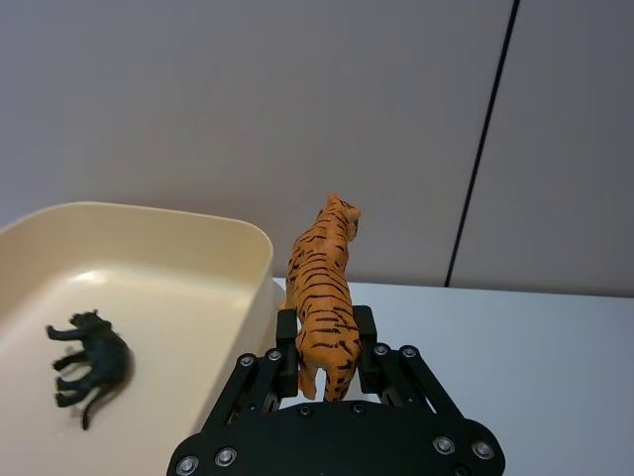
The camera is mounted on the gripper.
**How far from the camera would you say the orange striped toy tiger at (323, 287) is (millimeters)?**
160 mm

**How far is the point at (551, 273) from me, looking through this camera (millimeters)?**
370 mm

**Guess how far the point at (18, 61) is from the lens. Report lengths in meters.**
0.294 m

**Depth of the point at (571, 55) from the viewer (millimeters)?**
251 mm

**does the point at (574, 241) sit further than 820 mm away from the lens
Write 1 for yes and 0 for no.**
0

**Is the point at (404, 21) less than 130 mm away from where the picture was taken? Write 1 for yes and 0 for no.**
0

